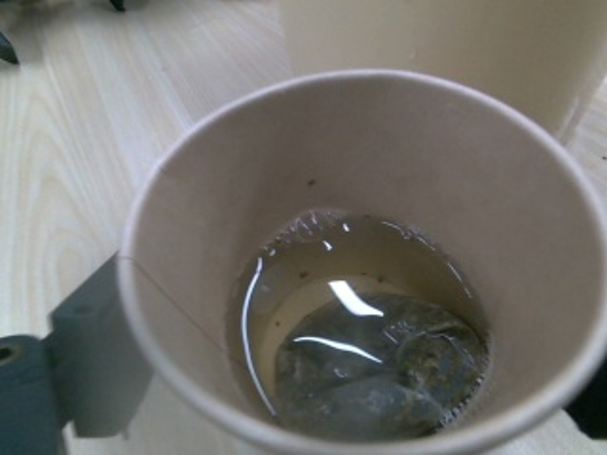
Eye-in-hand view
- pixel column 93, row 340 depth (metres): 0.06
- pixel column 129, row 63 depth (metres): 0.26
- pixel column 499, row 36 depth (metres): 0.12
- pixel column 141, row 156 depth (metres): 0.20
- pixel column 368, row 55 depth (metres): 0.15
